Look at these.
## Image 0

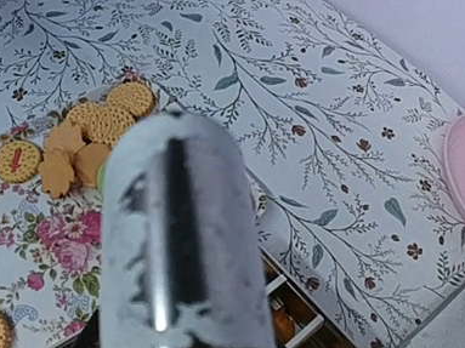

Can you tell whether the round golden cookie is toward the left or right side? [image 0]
Left
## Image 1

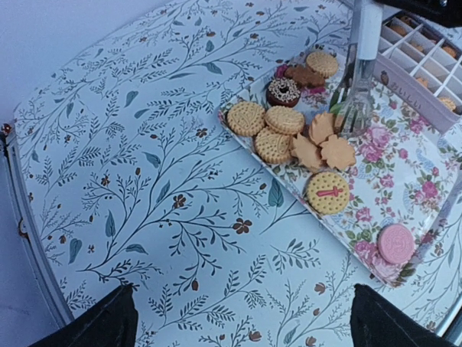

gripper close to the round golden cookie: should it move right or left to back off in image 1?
Left
